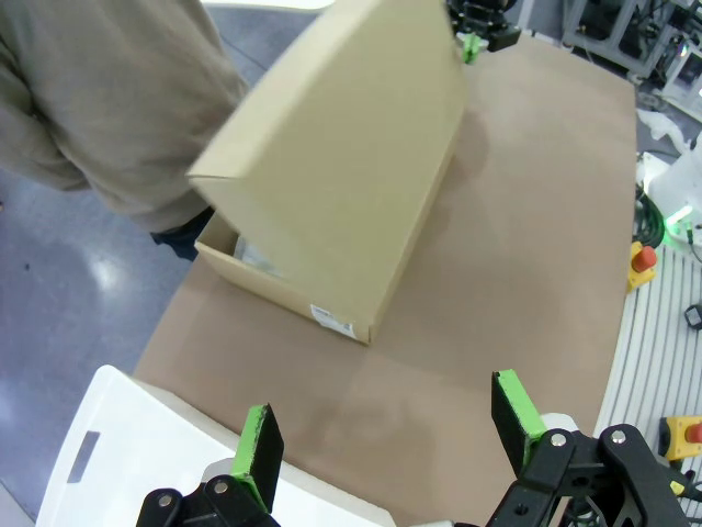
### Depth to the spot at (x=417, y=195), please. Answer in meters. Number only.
0.438

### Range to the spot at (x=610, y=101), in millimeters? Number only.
639

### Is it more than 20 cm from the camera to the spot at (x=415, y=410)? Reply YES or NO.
YES

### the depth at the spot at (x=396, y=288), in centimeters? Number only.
51.6

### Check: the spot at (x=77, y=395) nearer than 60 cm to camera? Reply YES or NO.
NO

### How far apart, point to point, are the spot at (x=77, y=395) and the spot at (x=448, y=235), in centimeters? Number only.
169.6

